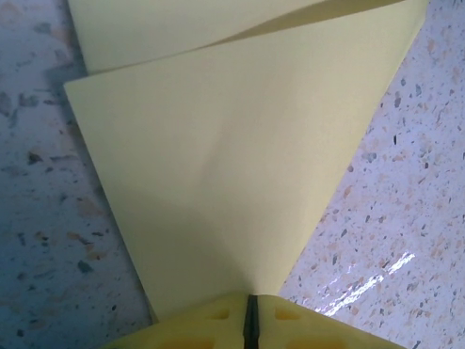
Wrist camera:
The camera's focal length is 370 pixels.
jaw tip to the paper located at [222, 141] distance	4.5 cm.
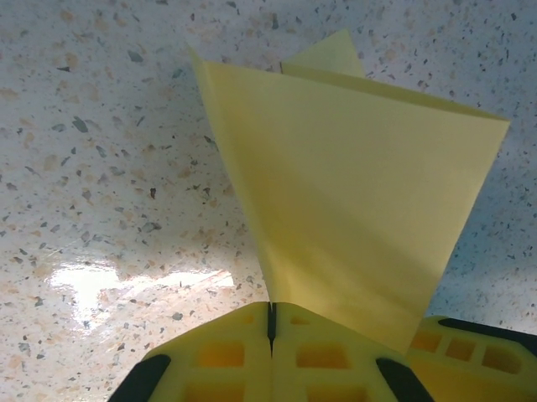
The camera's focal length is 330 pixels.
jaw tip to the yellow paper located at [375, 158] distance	5.9 cm.
